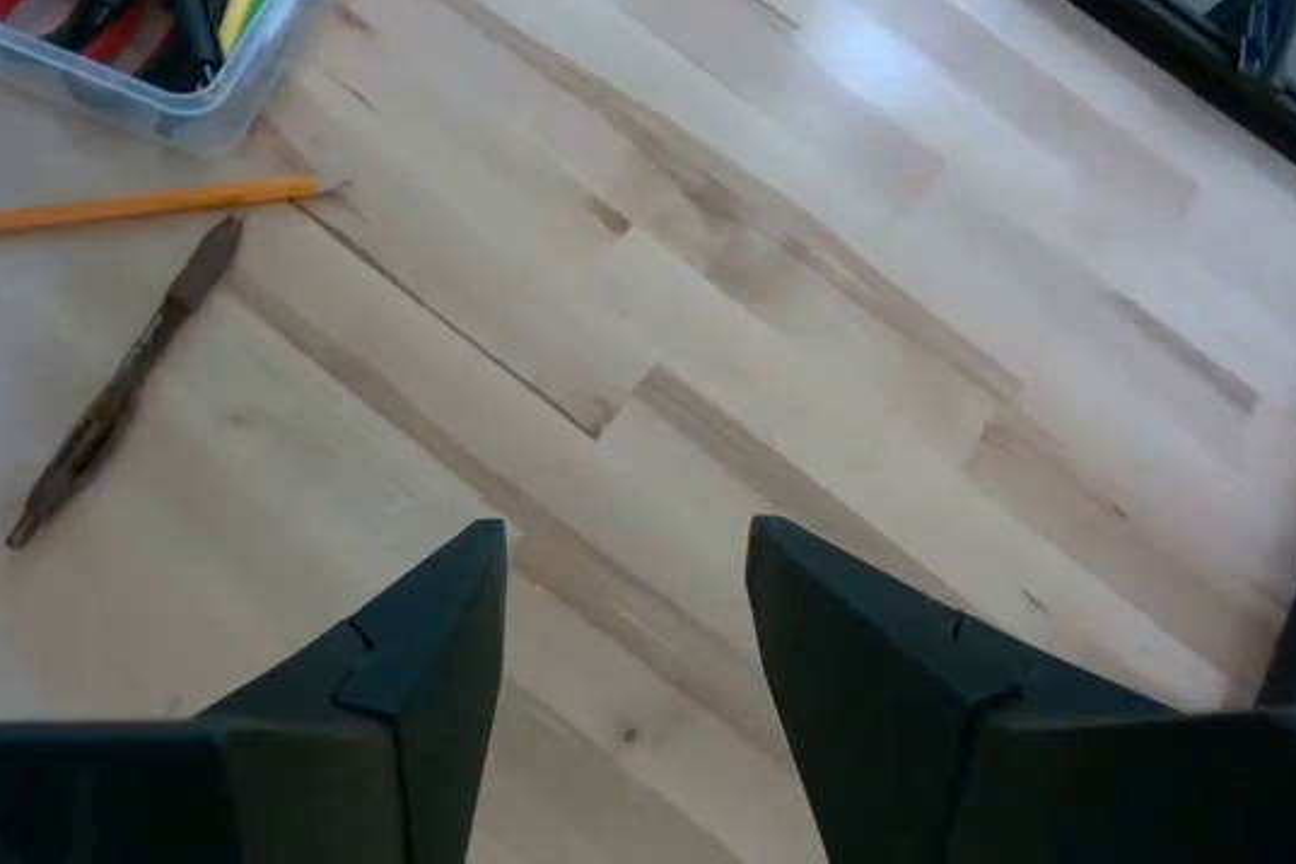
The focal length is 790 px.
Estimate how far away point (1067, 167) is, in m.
0.383
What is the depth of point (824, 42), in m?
0.380
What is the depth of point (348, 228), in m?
0.314
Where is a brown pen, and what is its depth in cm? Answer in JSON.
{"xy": [124, 384], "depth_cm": 28.3}
